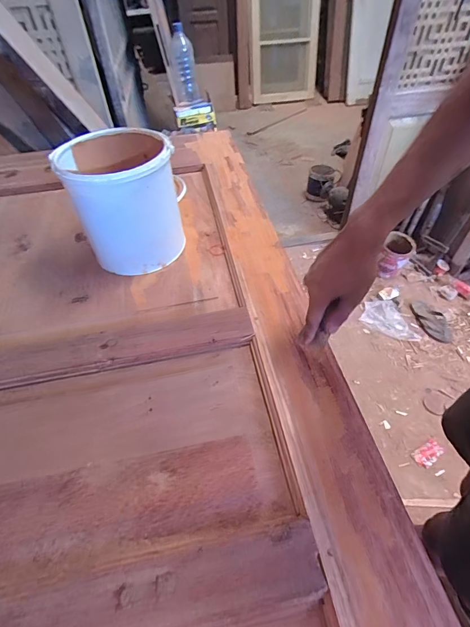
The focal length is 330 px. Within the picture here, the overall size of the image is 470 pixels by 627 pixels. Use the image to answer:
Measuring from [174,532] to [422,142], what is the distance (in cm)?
47.8

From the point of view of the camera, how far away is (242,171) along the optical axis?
0.853 metres

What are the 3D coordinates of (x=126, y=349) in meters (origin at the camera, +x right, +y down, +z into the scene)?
(-0.163, 0.055, 0.503)

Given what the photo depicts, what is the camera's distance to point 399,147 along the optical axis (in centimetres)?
174.4

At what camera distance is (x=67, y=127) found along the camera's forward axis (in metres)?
1.230

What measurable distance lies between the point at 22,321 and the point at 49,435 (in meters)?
0.225

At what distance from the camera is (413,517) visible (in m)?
1.102

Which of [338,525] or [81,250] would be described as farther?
[81,250]

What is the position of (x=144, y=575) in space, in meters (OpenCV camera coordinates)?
(-0.087, 0.253, 0.323)

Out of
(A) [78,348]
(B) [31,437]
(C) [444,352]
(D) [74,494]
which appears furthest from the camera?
(C) [444,352]

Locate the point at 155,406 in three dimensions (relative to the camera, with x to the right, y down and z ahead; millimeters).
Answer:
(-106, 123, 445)

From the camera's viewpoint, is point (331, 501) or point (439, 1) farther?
point (439, 1)

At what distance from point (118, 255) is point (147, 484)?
1.228 feet

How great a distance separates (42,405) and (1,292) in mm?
277

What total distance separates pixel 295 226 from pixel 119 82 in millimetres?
1282

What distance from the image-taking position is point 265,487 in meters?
0.377

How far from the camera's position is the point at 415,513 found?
111.3cm

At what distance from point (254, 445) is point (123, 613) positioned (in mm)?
197

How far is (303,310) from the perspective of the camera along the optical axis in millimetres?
532

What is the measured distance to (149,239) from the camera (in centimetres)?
58.9

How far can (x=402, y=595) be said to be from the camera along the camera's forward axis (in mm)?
305

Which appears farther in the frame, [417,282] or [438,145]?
[417,282]

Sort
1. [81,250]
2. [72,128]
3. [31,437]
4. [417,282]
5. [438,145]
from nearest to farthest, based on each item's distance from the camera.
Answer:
[438,145] < [31,437] < [81,250] < [72,128] < [417,282]
